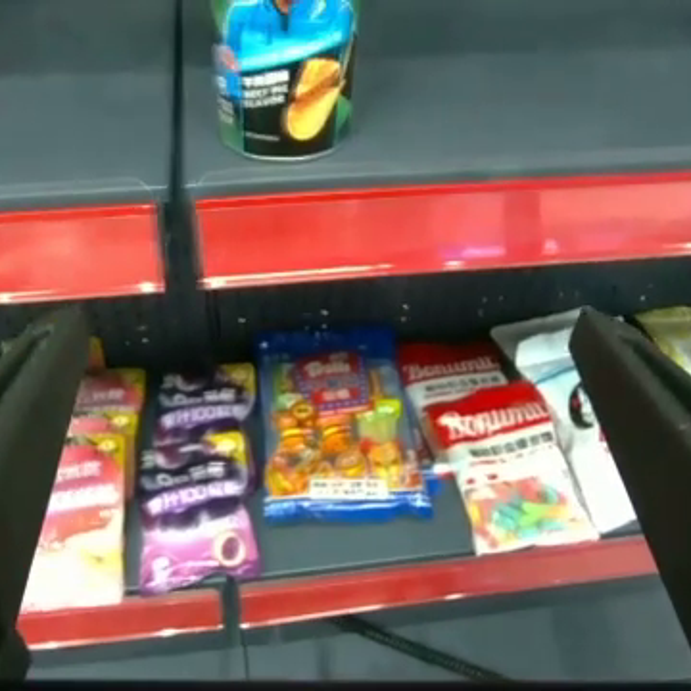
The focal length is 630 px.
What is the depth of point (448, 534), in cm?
59.0
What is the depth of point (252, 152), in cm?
28.2
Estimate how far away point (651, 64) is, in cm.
37.4
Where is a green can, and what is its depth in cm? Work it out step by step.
Pixel: (285, 47)
Edge pixels: (217, 79), (352, 79)
Apparent size = 352 − 217 = 135 px
True size ≈ 5.8 cm
Distance from the camera = focal length × true size / apparent size = 630 × 5.8 / 135 = 27.1 cm
